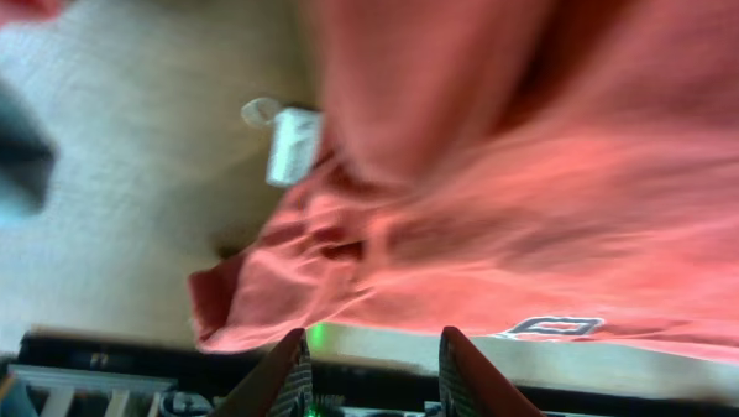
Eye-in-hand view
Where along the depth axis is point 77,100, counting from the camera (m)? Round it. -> roughly 0.11 meters
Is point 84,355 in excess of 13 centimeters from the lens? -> yes
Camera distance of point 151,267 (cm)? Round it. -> roughly 18 centimeters
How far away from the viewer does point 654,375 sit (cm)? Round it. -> roughly 33 centimeters
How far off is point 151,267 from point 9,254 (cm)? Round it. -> roughly 6 centimeters
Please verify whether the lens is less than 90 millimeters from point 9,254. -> no
